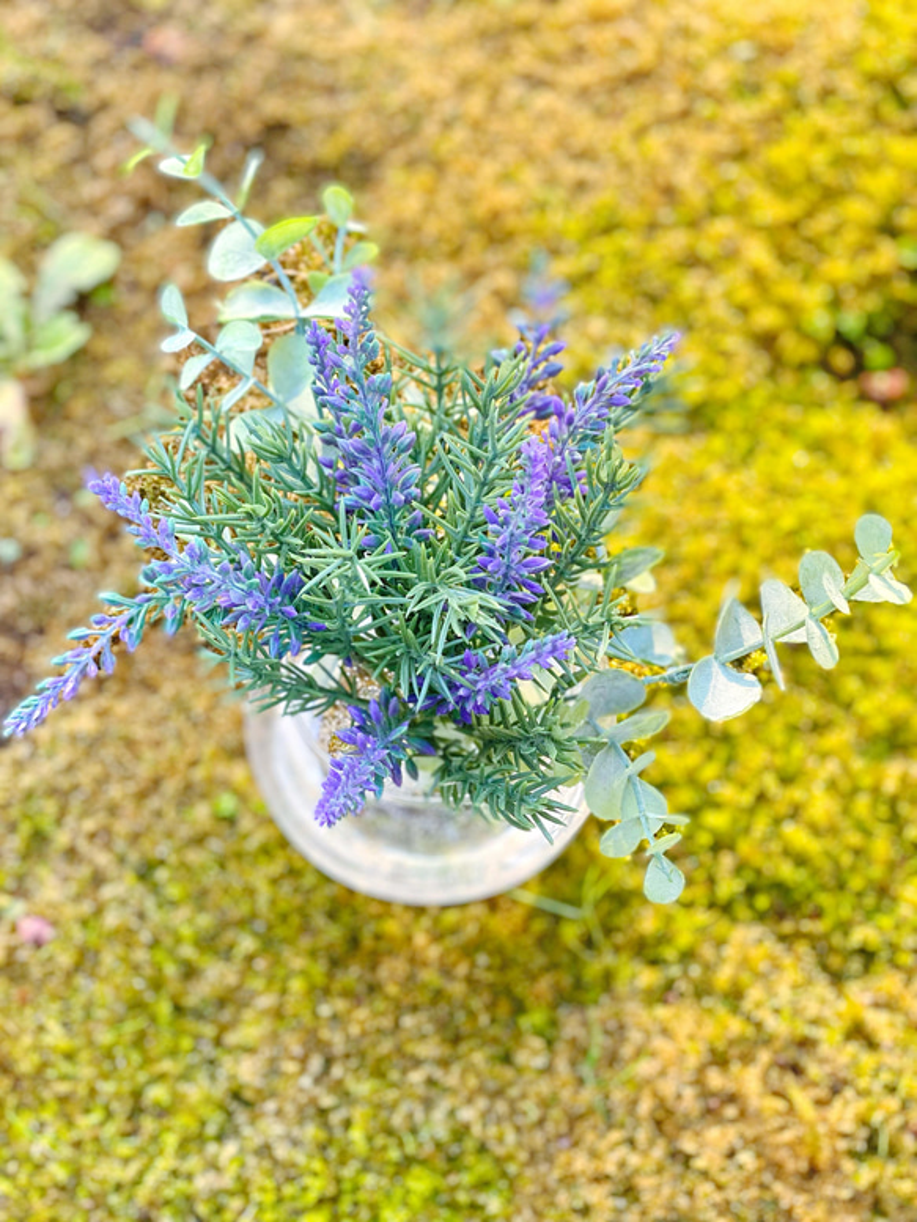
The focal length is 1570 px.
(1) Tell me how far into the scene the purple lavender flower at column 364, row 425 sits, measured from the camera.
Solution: The depth is 35.9 centimeters.
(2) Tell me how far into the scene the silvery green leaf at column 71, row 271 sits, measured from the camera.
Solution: The depth is 63.8 centimeters.
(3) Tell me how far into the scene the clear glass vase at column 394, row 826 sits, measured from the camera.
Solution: The depth is 48.6 centimeters.
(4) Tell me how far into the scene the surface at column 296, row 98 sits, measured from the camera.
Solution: The depth is 67.5 centimeters.
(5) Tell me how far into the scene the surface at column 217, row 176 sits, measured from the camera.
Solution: The depth is 66.7 centimeters.
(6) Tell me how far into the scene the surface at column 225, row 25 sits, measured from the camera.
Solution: The depth is 68.6 centimeters.
